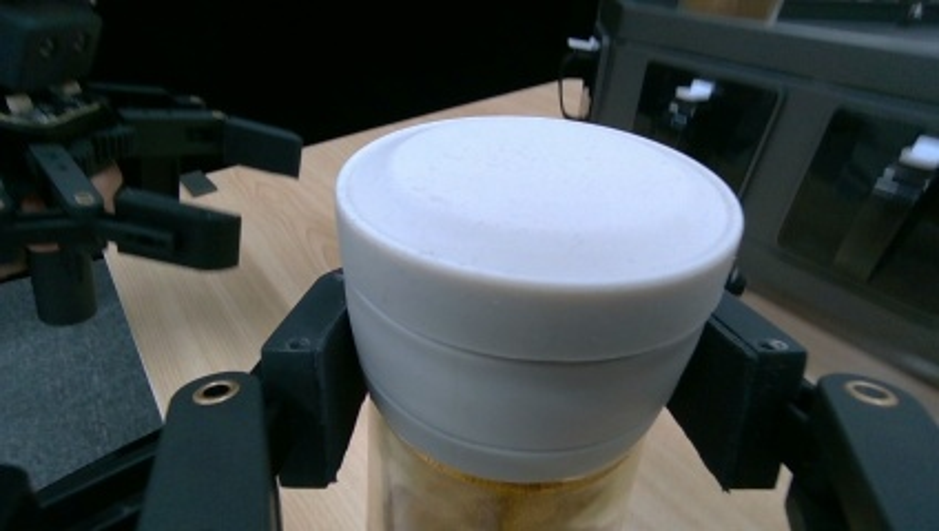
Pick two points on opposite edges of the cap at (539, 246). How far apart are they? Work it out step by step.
Actual span ≈ 6.1 cm
Edges: (539, 118), (539, 481)
Span in pixels = 481 - 118 = 363 px
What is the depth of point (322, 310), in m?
0.079
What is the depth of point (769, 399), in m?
0.069
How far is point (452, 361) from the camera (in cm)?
5.8
